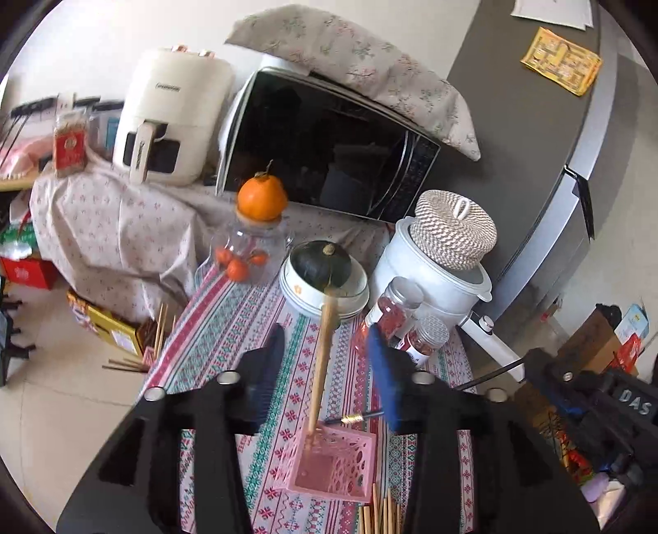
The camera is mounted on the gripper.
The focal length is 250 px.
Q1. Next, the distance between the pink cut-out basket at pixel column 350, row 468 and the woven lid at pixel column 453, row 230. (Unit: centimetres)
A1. 34.6 centimeters.

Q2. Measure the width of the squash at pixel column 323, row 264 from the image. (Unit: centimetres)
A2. 10.1 centimeters.

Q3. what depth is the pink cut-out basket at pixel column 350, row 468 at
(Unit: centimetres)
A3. 20.8 centimeters.

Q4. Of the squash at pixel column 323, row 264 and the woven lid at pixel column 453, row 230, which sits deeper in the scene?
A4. The squash.

